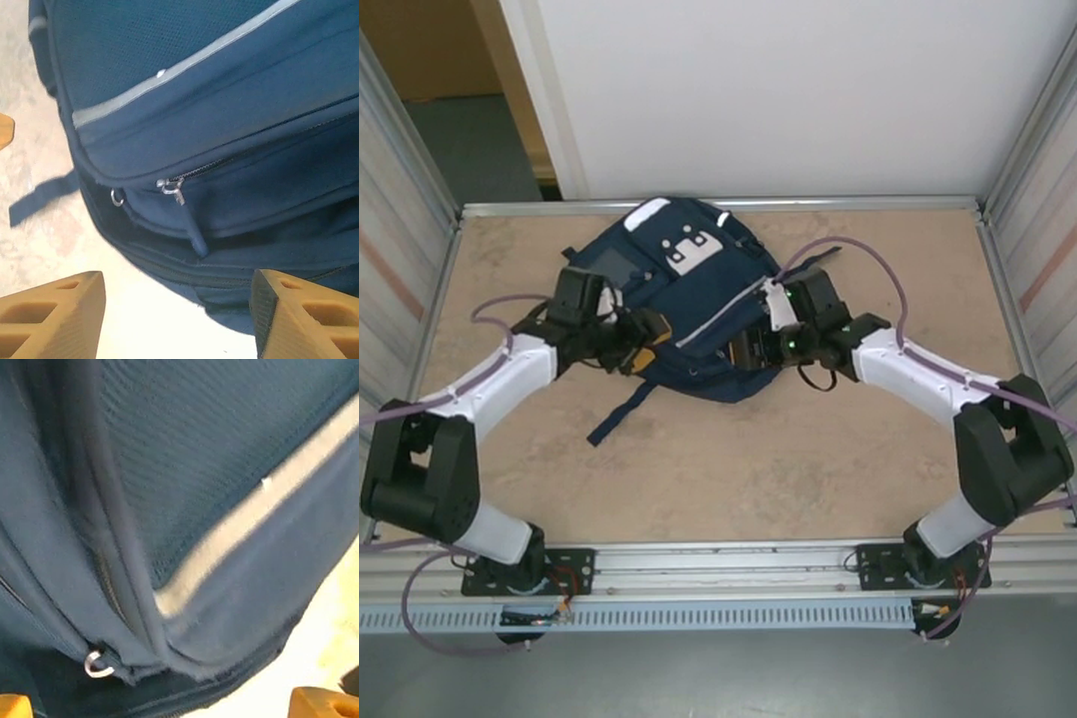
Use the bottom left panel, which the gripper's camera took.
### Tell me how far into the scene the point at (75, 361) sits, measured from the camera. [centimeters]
Somewhere near 10.2 cm.

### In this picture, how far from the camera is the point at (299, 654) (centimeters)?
Maybe 47.6 cm.

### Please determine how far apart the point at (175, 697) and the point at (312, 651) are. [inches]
Close to 12.4 in.

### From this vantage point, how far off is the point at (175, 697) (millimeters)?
I'd say 214 mm.

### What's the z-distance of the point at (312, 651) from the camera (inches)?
Depth: 19.6 in.

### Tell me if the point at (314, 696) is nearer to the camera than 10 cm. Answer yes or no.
Yes

